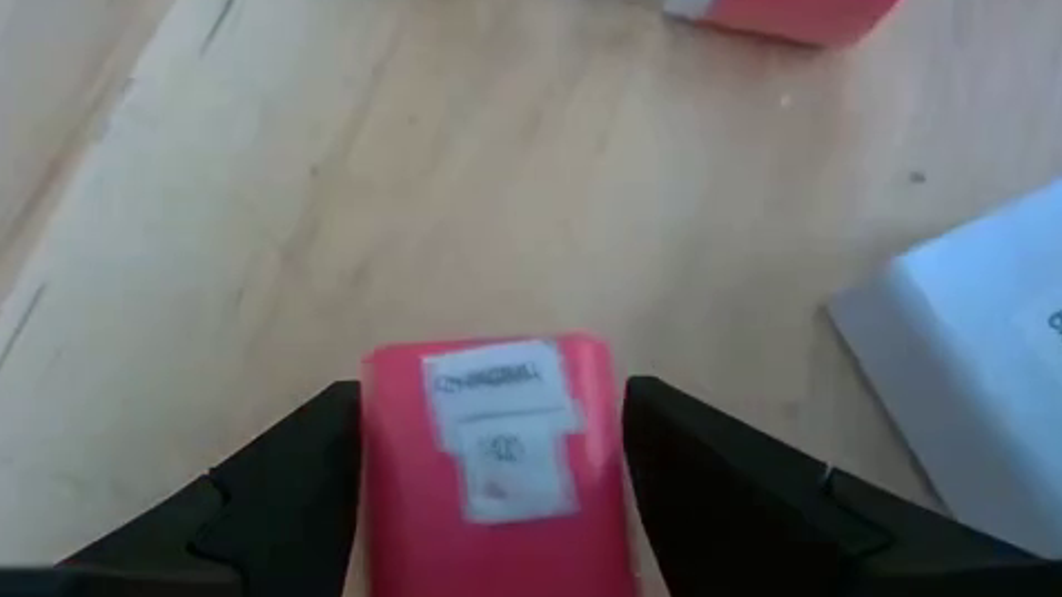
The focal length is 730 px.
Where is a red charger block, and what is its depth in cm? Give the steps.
Position in the image: (502, 593)
Opposite edges: (365, 515), (625, 499)
Span in the image = √((625 − 365)² + (515 − 499)²) = 260 px
Real span ≈ 3.2 cm
Depth = focal length × real span ÷ span in the image = 730 × 3.2 ÷ 260 = 9.0 cm
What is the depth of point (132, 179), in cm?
13.3
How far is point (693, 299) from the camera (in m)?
0.123
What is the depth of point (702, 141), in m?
0.130
